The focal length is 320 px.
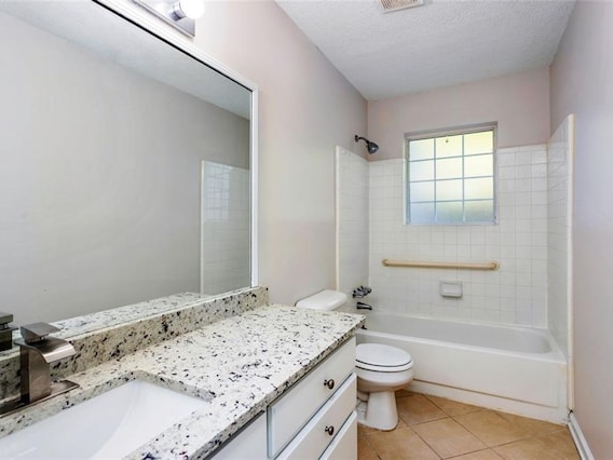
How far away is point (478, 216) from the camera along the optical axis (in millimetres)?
2883

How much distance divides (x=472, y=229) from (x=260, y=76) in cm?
222

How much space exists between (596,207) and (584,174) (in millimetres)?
282

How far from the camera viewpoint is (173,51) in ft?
4.01

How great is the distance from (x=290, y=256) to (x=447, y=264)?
164 cm

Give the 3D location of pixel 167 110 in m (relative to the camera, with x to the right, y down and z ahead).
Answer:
(-0.54, -0.46, 1.23)

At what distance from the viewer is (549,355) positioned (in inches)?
80.6

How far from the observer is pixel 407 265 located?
3.03 meters

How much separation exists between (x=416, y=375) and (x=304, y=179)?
1633 mm

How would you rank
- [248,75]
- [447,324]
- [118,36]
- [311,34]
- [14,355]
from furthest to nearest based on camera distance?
[447,324], [311,34], [248,75], [118,36], [14,355]

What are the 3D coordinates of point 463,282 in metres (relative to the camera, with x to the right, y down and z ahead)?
(1.42, 0.47, 2.84)

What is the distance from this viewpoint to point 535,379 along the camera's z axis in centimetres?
200

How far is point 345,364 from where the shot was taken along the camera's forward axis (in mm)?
1245

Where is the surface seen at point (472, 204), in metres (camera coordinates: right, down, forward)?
(1.53, -0.23, 2.91)

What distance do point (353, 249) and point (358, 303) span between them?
18.9 inches

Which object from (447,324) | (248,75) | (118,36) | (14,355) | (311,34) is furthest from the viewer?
(447,324)

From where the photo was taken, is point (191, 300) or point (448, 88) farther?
point (448, 88)

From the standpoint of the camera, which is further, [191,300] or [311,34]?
[311,34]

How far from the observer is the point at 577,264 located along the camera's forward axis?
1803 millimetres

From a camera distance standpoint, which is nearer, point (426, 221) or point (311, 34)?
point (311, 34)

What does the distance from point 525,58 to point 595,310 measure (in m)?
1.95

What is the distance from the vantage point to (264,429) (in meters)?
0.80

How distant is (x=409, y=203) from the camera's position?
3.19m
